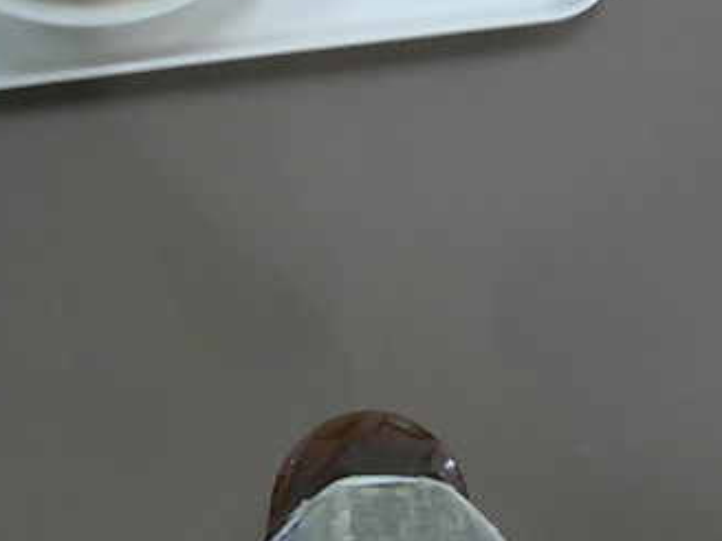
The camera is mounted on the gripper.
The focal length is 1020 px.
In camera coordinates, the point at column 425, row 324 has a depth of 42.5 centimetres.
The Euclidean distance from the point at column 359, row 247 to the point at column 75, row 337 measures 12.4 centimetres.
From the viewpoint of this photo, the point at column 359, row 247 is 42.3 centimetres away.
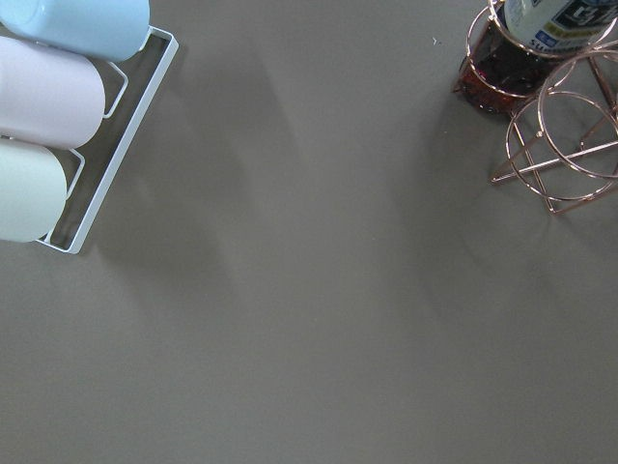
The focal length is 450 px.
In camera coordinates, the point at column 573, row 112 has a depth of 40.0 centimetres.
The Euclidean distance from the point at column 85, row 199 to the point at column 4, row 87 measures 15.7 centimetres.
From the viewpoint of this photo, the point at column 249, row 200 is 41.1 centimetres away.
